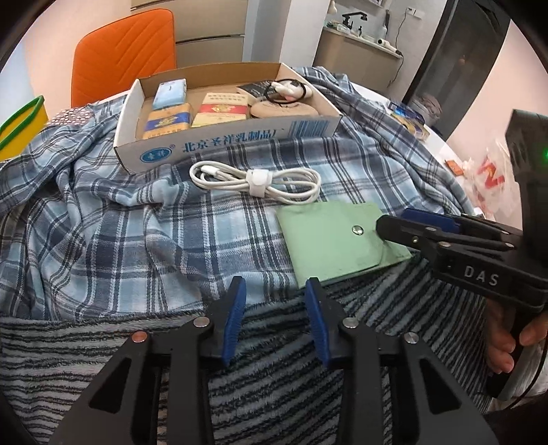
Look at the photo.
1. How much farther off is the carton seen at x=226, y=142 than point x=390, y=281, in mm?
Looks like 61 millimeters.
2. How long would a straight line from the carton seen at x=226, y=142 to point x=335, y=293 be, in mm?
That's roughly 161 millimeters.
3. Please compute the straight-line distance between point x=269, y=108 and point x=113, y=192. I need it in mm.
184 millimeters
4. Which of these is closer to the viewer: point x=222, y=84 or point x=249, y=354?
The closer one is point x=249, y=354.
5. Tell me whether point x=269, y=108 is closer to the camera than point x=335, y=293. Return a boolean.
false
